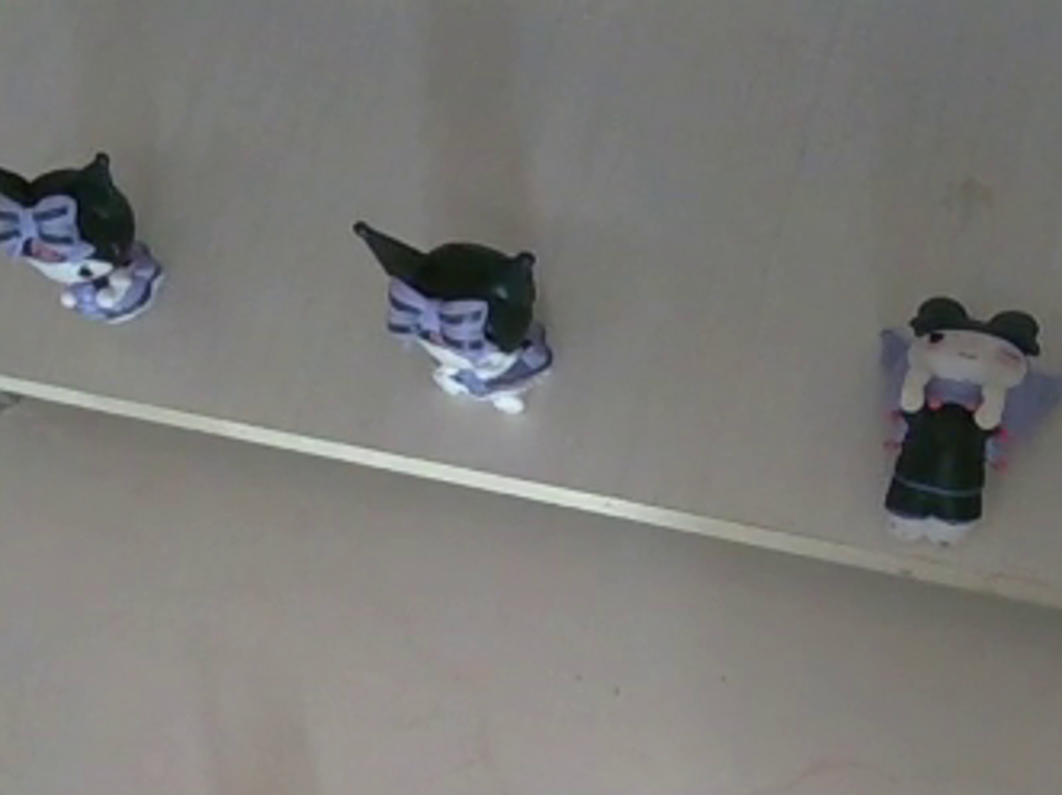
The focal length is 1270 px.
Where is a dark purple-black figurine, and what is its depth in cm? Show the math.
Pixel: (967, 392)
Edges: (978, 318), (978, 520)
Apparent span = 520 − 318 = 202 px
Real span ≈ 5.0 cm
Depth = focal length × real span / apparent span = 1270 × 5.0 / 202 = 31.4 cm
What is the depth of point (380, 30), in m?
0.430
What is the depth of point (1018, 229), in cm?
34.7
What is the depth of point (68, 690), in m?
0.458
